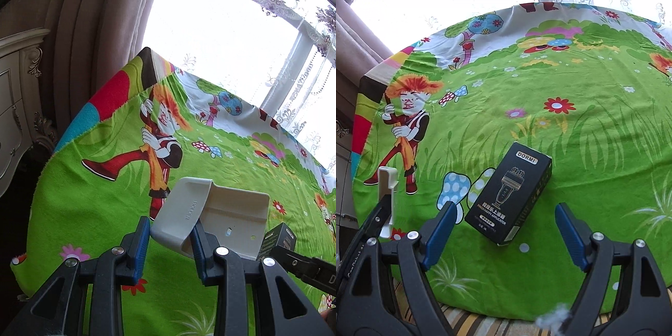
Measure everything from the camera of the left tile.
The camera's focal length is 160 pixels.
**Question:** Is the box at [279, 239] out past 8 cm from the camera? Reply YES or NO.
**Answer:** YES

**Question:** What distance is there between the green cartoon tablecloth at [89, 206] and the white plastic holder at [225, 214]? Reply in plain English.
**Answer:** 12 cm or so.

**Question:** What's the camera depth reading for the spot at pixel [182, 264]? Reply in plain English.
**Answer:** It's 14 cm away.

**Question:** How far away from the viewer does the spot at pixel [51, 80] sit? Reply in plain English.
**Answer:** Roughly 32 cm from the viewpoint.

